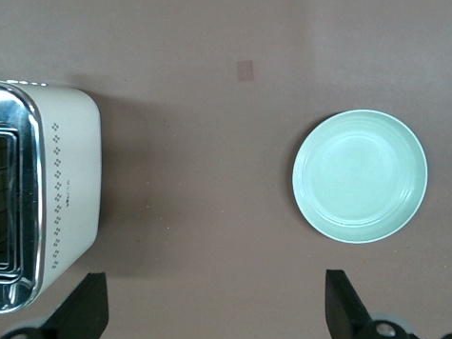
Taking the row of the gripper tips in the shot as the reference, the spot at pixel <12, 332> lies below it.
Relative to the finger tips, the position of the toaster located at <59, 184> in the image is higher.
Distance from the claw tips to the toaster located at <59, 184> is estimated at 0.312 meters.
